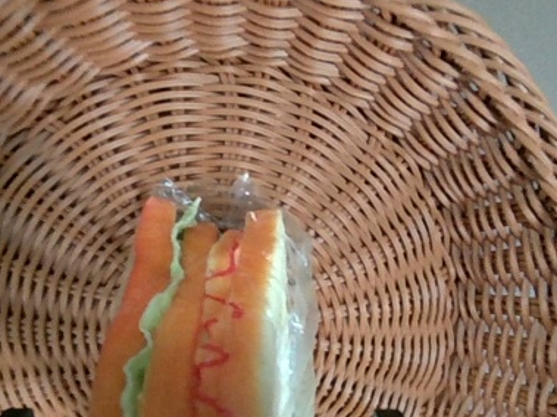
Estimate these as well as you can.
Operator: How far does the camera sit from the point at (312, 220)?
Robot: approximately 230 mm
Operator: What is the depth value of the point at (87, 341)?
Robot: approximately 223 mm
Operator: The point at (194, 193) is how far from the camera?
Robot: approximately 225 mm
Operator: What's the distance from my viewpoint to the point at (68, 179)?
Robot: approximately 217 mm
